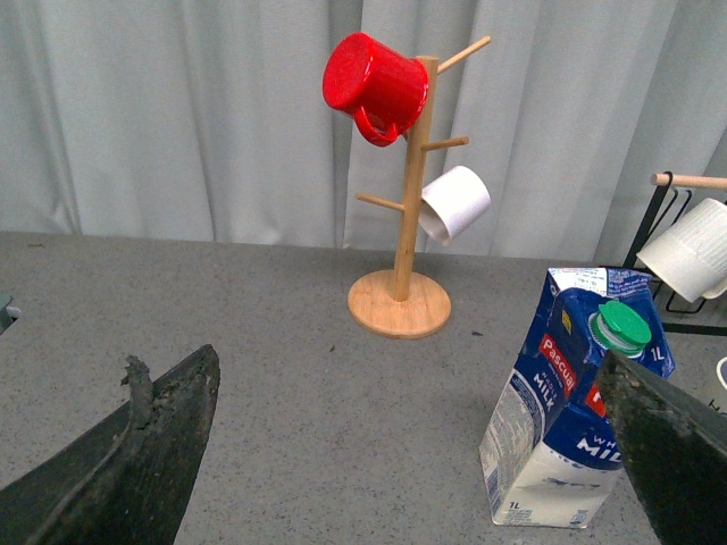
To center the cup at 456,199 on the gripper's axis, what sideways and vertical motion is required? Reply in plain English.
The in-plane displacement from the gripper axis to the cup at 456,199 amounts to 9.2 centimeters right and 10.5 centimeters down.
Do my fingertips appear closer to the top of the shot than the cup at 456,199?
No.
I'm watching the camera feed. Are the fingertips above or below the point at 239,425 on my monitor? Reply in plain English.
In the picture, the fingertips are above the point at 239,425.
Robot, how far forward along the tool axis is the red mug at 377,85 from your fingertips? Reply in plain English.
For the fingertips to be even with the red mug at 377,85, the arm must advance 32.1 centimeters.
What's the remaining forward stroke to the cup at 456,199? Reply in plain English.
The fingertips would draw even with the cup at 456,199 after a forward move of 39.3 centimeters.
